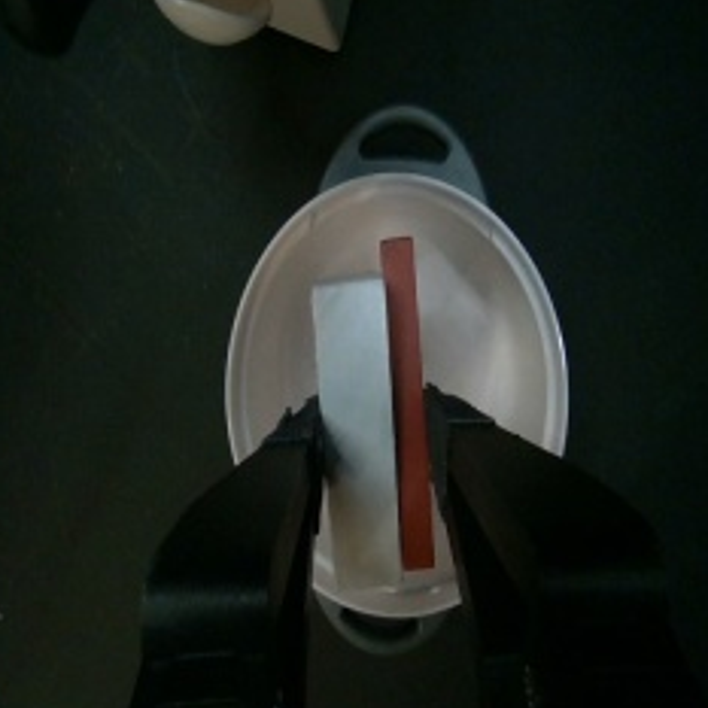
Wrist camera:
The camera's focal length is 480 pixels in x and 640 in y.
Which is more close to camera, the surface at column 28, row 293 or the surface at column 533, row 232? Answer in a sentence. Between the surface at column 533, row 232 and the surface at column 28, row 293, the nearer to the camera turns out to be the surface at column 533, row 232.
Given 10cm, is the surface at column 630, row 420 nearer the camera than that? No
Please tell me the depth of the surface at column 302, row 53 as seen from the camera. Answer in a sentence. The surface at column 302, row 53 has a depth from the camera of 21.6cm.
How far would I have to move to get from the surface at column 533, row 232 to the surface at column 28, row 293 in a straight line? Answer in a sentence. The distance separating the surface at column 533, row 232 and the surface at column 28, row 293 is roughly 25.4cm.
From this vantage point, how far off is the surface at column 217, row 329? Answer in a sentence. The surface at column 217, row 329 lies at roughly 23.5cm from the camera.
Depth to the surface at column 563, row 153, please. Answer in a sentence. In this image, the depth of the surface at column 563, row 153 is roughly 20.4cm.
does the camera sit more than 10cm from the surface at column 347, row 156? Yes
